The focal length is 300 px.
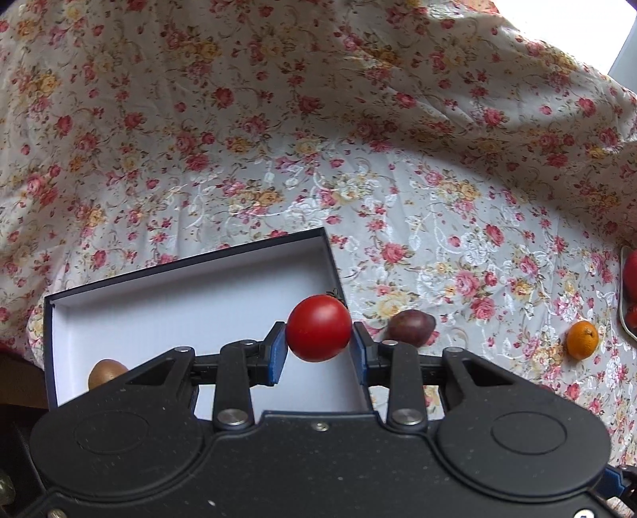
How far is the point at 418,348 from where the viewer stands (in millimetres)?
247

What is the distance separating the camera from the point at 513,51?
220 millimetres

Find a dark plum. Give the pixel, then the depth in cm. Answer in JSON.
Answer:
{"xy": [410, 328], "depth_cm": 22.7}

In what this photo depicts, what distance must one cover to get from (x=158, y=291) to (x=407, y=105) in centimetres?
33.4

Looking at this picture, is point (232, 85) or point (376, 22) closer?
point (376, 22)

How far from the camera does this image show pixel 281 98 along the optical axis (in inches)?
12.79

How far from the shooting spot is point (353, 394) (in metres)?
0.228

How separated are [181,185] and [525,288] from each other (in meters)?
0.417

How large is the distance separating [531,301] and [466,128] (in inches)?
8.21

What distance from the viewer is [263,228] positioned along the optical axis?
0.295 meters

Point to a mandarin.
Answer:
(582, 340)

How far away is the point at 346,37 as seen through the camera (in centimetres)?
25.2

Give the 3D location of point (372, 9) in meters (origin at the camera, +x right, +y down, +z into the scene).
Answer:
(0.056, -0.274, 0.237)

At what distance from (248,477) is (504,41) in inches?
15.83

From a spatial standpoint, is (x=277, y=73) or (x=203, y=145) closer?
(x=277, y=73)

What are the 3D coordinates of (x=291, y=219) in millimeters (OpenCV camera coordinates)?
(-30, -40, 300)

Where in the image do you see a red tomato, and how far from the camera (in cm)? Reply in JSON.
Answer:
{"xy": [319, 328], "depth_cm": 13.0}

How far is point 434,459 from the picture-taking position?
4.6 centimetres

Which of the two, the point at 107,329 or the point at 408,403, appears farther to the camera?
the point at 107,329

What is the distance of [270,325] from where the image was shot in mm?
252
